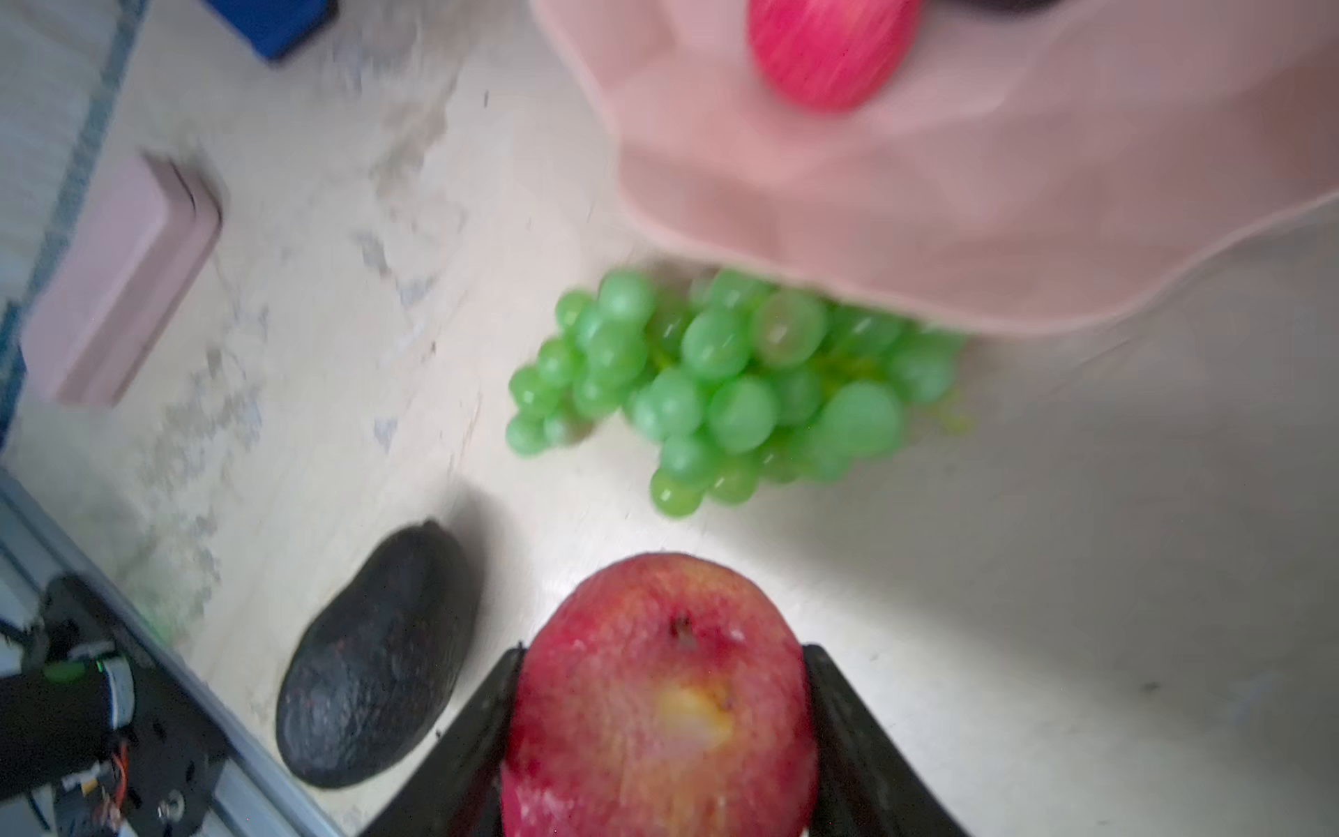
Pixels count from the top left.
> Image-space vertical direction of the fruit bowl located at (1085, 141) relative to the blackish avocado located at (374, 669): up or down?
up
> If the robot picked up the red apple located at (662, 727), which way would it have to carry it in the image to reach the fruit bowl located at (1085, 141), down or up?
up
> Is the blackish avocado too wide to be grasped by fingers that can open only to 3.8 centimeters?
yes
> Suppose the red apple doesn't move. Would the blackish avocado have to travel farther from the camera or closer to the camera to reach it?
closer
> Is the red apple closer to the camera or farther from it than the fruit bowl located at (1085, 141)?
closer
